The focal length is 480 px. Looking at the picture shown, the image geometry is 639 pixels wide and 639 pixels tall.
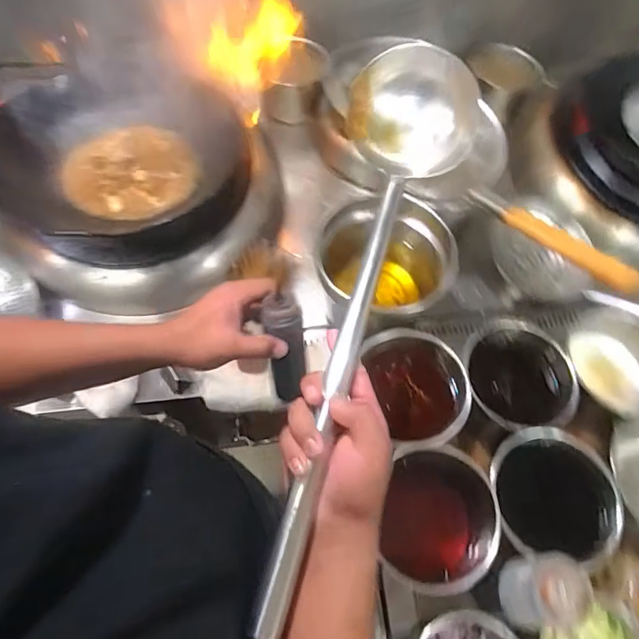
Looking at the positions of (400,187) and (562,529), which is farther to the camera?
(562,529)

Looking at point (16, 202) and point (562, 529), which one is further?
point (16, 202)

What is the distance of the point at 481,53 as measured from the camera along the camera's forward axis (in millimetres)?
1186

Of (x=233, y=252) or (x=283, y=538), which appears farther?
(x=233, y=252)

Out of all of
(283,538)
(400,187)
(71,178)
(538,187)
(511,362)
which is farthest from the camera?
(538,187)

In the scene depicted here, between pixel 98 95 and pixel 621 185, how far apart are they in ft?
3.61

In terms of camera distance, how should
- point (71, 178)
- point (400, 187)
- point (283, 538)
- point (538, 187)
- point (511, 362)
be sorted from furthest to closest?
1. point (538, 187)
2. point (71, 178)
3. point (511, 362)
4. point (400, 187)
5. point (283, 538)

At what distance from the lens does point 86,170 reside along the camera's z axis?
946 mm

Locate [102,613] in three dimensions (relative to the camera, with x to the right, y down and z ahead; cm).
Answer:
(-10.0, 13.8, 23.3)

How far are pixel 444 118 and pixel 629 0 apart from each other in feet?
4.08

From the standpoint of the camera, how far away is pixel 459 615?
0.56 metres

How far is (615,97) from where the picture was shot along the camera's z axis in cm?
97.5

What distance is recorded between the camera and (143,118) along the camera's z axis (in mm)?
978

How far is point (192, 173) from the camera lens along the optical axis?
0.96 m

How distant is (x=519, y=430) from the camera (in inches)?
25.79

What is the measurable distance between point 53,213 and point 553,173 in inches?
41.17

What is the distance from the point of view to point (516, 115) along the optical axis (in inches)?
44.76

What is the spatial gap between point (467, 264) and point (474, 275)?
0.03 metres

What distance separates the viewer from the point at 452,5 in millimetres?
1224

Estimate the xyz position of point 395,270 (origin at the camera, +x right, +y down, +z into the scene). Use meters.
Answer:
(0.152, -0.095, 0.909)

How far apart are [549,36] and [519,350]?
1.18 m

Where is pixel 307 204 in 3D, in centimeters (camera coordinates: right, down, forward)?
(-2.1, -27.4, 112.6)

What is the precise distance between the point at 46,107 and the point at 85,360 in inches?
27.72
